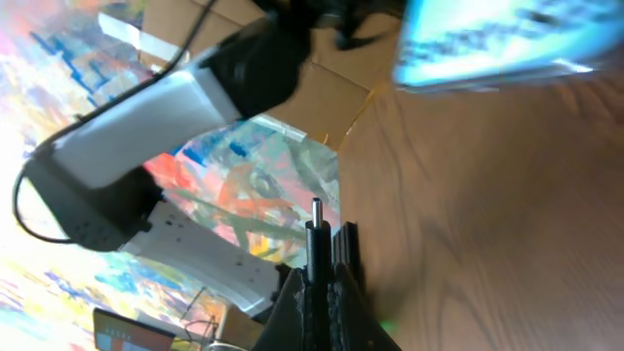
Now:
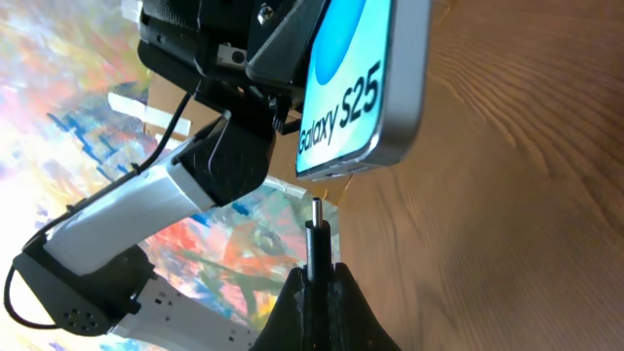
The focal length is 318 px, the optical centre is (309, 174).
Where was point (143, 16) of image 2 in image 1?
out of view
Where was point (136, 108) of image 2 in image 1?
[130, 34]
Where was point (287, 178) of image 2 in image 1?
[287, 121]
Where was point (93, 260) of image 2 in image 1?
[104, 175]
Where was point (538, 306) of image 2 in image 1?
[552, 239]
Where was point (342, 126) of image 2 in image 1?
moved
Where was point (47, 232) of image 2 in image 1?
[54, 142]
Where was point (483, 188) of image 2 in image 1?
[502, 129]
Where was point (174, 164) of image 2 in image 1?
[200, 68]
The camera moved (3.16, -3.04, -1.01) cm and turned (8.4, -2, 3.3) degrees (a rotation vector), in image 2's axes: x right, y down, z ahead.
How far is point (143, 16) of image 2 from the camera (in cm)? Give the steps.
Match in image 1: out of view, so can't triangulate
Depth by eye ≈ 20.7 cm
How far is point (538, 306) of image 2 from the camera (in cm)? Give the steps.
Match in image 1: (552, 239)
Lens distortion: small
Without the rotation = (552, 239) rotated by (-8.4, 2, -3.3) degrees = (585, 276)
Disparity in x = 585 − 538 = 47 px
Pixels from centre = 585 − 309 = 276 px
Depth = (focal length × move right − pixels from centre × move ahead) / disparity = (318 × 3.16 − 276 × (-1.01)) / 47 = (1004.88 − (-278.76)) / 47 = 1283.64 / 47 = 27.3 cm
